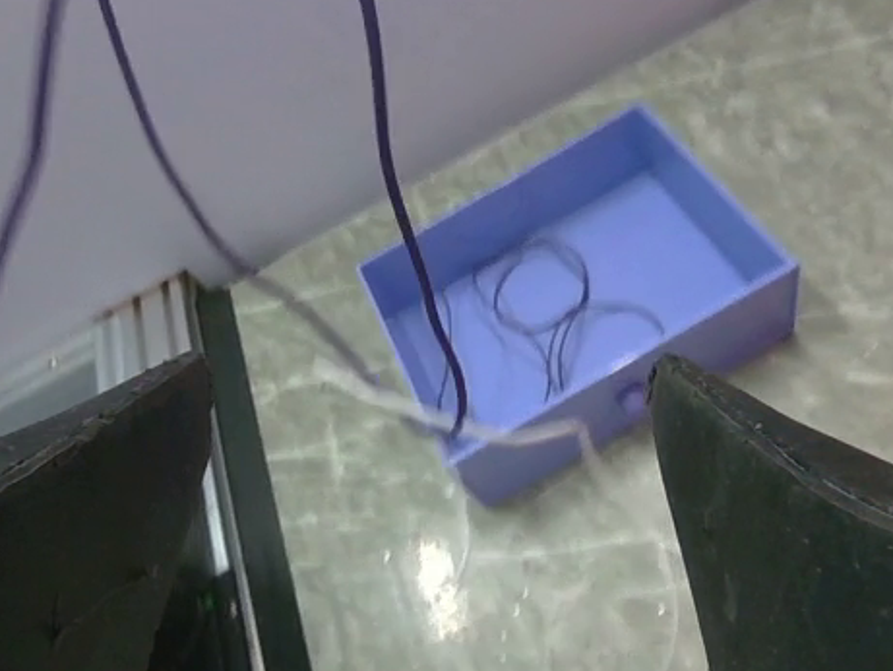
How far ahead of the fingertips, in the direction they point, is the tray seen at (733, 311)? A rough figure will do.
0.18 meters
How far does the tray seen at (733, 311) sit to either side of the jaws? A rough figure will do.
right: 0.16 meters
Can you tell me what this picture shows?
Two dark gripper fingers reach over a mottled greenish surface toward an open blue box with thin dark loops of cord in it, while dark cords and a pale strand hang in front.
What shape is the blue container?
It is rectangular, with straight sides and an open top.
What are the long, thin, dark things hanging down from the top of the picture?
They look like dark cords or cables.
